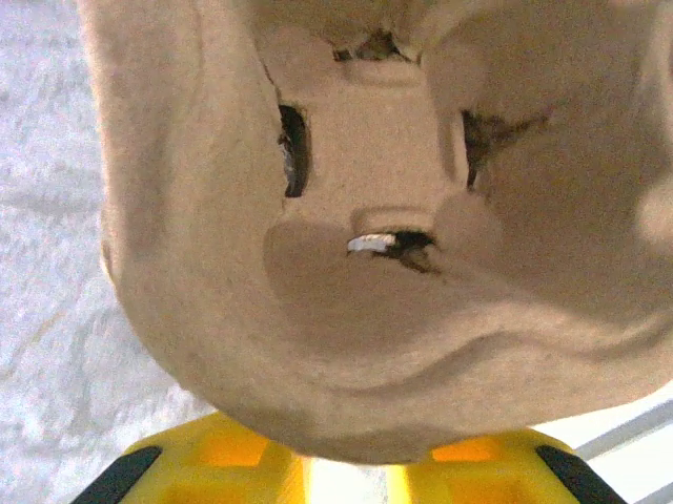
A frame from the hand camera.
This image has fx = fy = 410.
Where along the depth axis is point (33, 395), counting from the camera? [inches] Roughly 4.3 inches.
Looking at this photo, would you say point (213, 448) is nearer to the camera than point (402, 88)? yep
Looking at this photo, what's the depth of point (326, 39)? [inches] I'd say 3.7 inches.
